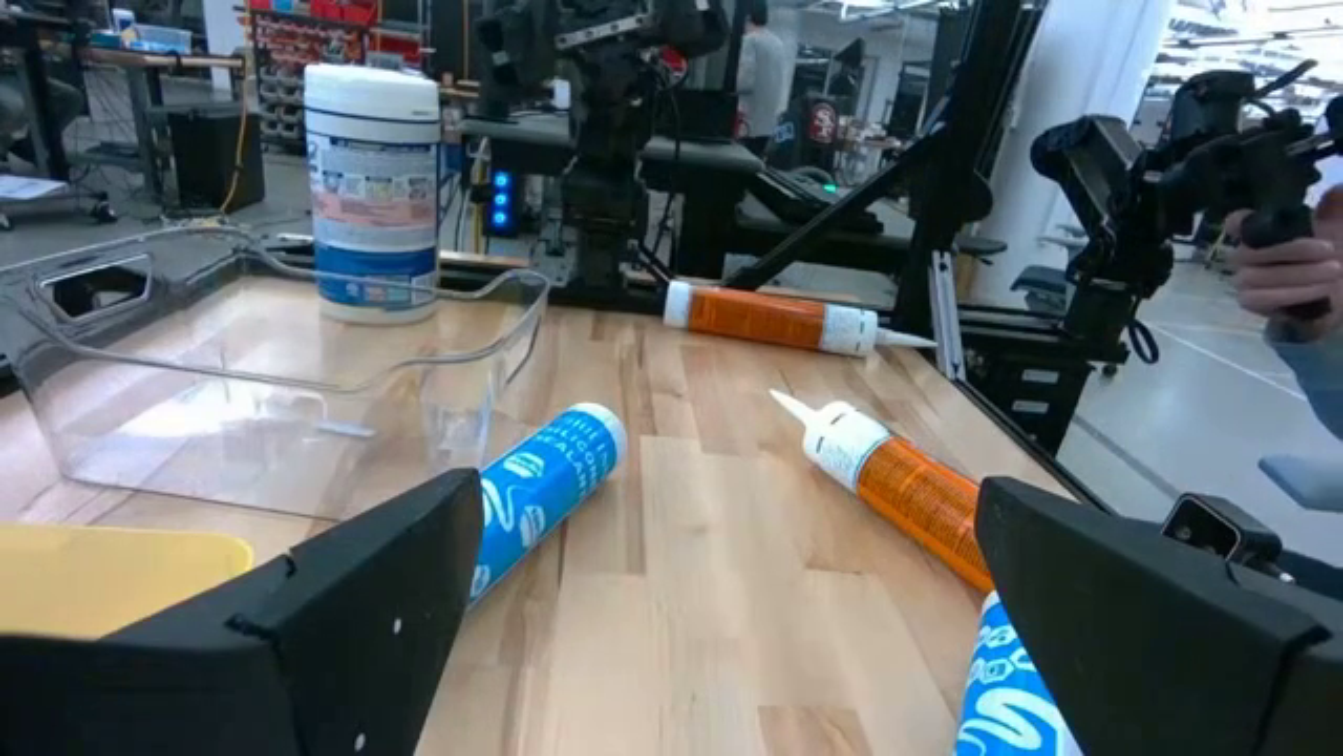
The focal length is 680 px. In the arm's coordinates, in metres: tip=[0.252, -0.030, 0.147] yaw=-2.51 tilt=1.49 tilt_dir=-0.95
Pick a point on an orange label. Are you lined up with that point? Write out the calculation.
Orange label: pixel (920, 494)
Where the gripper would land, going straight down: below the image
Offset right in the image ≈ 0.147 m
Offset up in the image ≈ 0.238 m
Image right, in the arm's axes = (cos(yaw), sin(yaw)) = (cos(-2.51), sin(-2.51)) = (-0.807, -0.590)
Image up, in the arm's axes = (-sin(yaw), cos(yaw)) = (0.590, -0.807)
Move = offset right * image right + offset up * image up = 0.147 * (-0.807, -0.590) + 0.238 * (0.590, -0.807) = (0.022, -0.279) m
New position = tip + move = (0.252, -0.030) + (0.022, -0.279) = (0.274, -0.309) m
Length of the move = sqrt(0.022^2 + (-0.279)^2) = 0.280 m
Lined up (within 0.02 m)? 0.280 >= 0.02, so no
